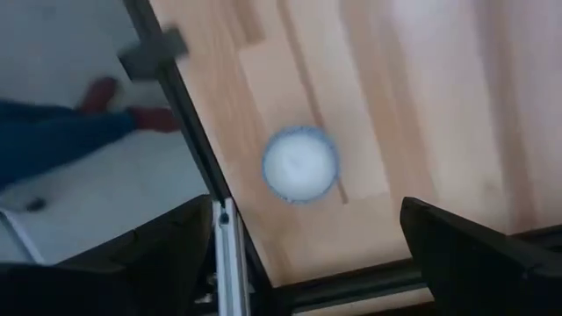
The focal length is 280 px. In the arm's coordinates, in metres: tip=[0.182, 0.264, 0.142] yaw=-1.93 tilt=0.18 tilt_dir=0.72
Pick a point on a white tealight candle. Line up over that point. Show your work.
White tealight candle: at (299, 162)
Spot straight below the gripper: (320, 142)
Gap right in the image ~ -0.015 m
Gap up in the image ~ -0.015 m
Image right, in the arm's axes = (cos(yaw), sin(yaw)) = (cos(-1.93), sin(-1.93)) = (-0.352, -0.936)
Image up, in the arm's axes = (-sin(yaw), cos(yaw)) = (0.936, -0.352)
Move = gap right * image right + gap up * image up = -0.015 * (-0.352, -0.936) + (-0.015) * (0.936, -0.352) = (-0.009, 0.019) m
Goal = tip + move = (0.182, 0.264) + (-0.009, 0.019) = (0.173, 0.283) m
Length of the move = sqrt((-0.009)**2 + 0.019**2) = 0.021 m
Lined up before moving (within 0.02 m)? 0.021 >= 0.02, so no
